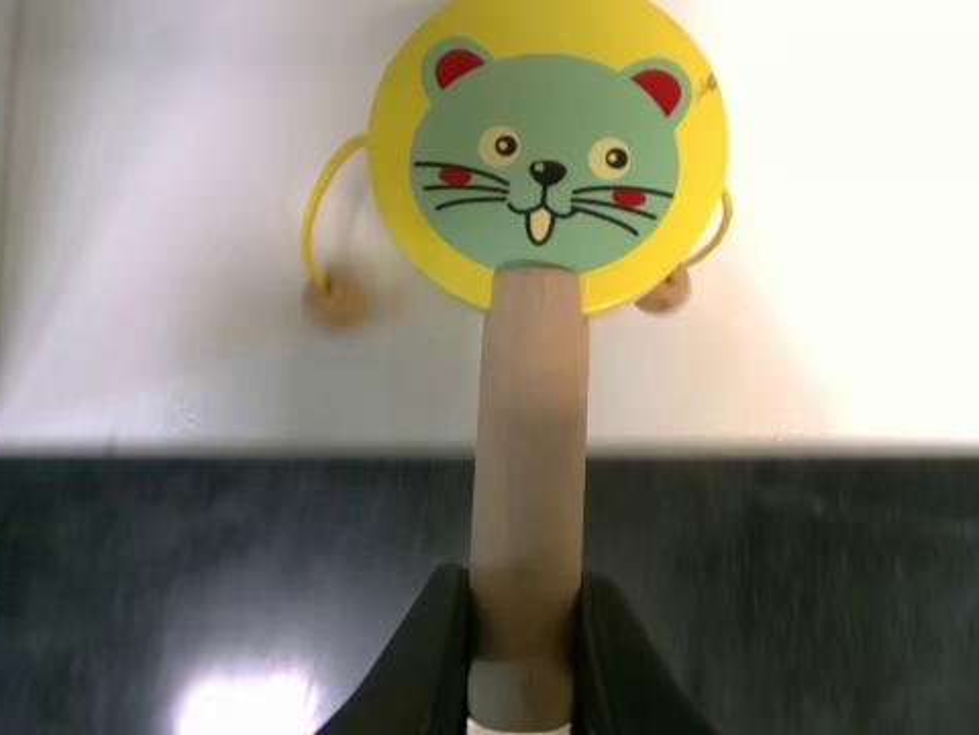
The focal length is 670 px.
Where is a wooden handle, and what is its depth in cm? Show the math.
Location: (529, 493)
Edge pixels: (473, 497), (581, 502)
Size in the image = √((581 - 473)² + (502 - 497)²) = 108 px
Actual size ≈ 1.4 cm
Depth = focal length × actual size / size in the image = 670 × 1.4 / 108 = 8.7 cm
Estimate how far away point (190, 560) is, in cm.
19.9
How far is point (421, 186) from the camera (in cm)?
8.6
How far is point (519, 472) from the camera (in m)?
0.09
